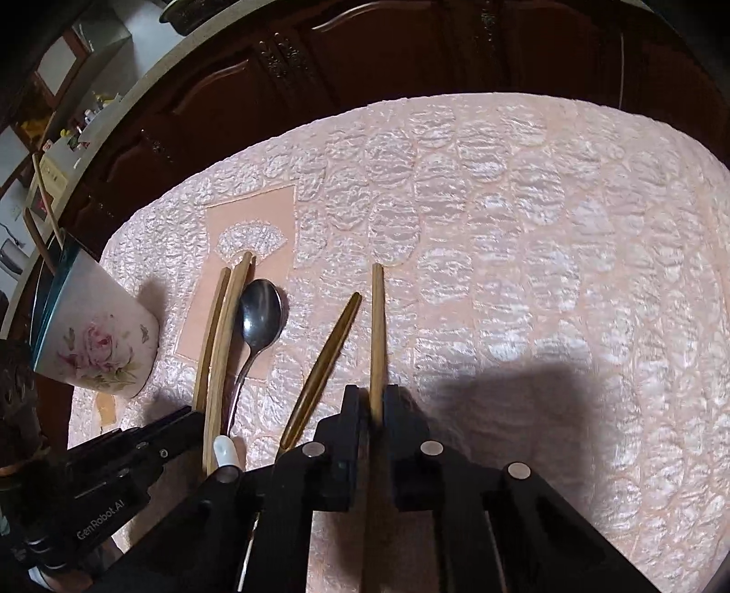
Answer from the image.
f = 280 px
More than 200 millimetres between the camera and pixel <576, 294>? Return a boolean.
=> False
Can you measure pixel <506, 262> to pixel <503, 481>?
=> Approx. 103 millimetres
Which has the larger depth value, pixel <366, 301> or pixel <409, 478>?
=> Pixel <366, 301>
Find which of pixel <506, 262> and pixel <397, 471> lies farther from the camera.
=> Pixel <506, 262>
Let me know the depth of pixel <233, 167>.
=> Approx. 191 millimetres
what is distance of pixel <503, 481> to the camera
=> Approx. 62 millimetres
